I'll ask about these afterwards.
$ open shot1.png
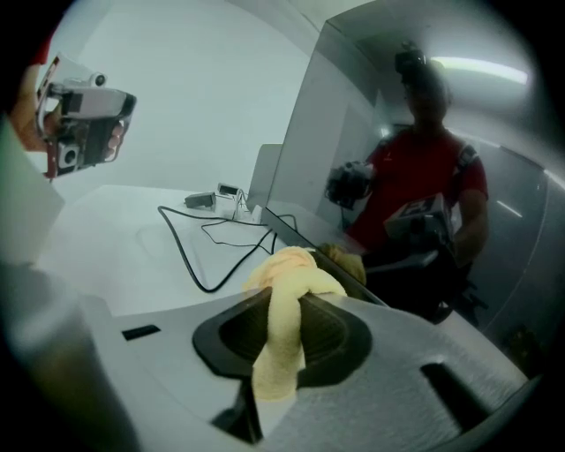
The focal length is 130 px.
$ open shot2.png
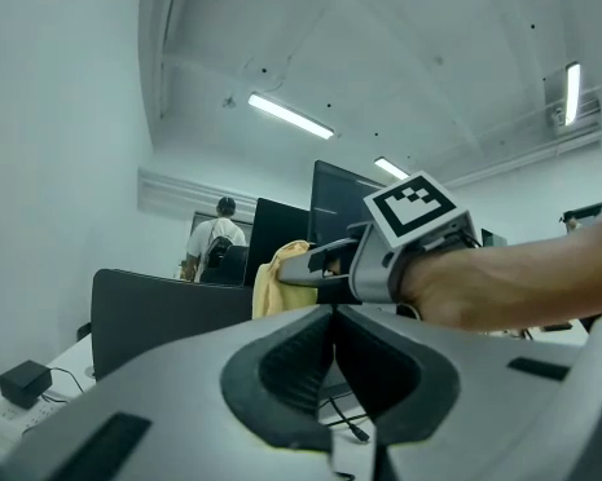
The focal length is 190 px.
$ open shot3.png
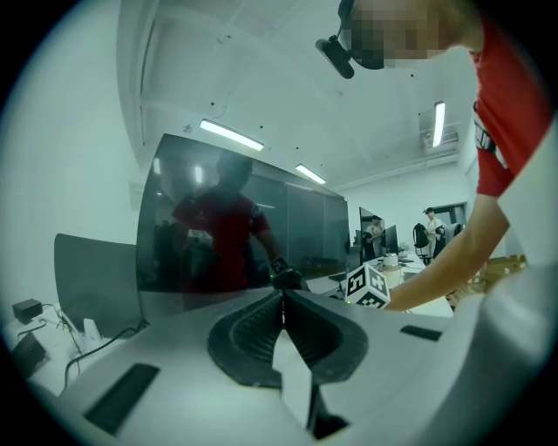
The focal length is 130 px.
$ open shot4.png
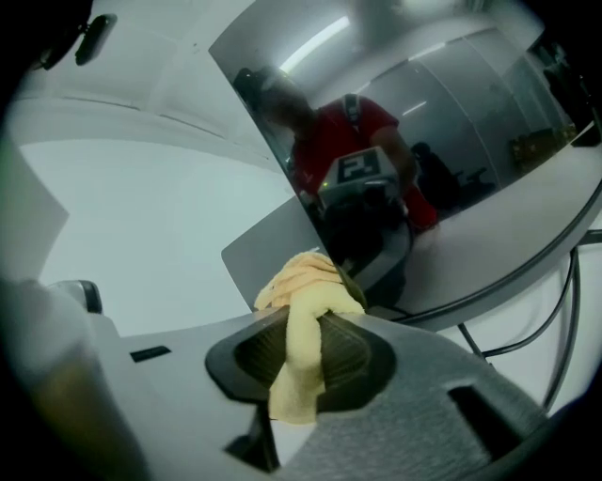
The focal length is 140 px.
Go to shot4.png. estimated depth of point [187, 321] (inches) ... 25.9
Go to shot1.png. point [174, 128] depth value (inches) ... 16.6
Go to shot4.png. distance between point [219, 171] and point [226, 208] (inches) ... 24.5
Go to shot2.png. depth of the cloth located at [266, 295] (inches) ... 8.7
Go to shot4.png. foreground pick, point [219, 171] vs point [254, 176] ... point [219, 171]
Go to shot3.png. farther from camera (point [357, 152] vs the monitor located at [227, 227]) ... point [357, 152]
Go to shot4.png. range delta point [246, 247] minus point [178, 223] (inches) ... -24.0
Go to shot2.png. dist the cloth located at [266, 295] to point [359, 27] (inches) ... 104.4
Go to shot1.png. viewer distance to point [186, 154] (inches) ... 19.3
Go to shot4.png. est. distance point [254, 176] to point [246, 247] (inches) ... 91.8
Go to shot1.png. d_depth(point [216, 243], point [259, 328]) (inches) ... 7.7
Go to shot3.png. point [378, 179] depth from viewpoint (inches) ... 124.4
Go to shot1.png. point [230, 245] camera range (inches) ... 10.9
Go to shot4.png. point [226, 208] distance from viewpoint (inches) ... 55.4
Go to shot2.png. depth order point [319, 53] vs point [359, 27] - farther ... point [319, 53]
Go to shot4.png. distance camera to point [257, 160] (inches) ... 118.7
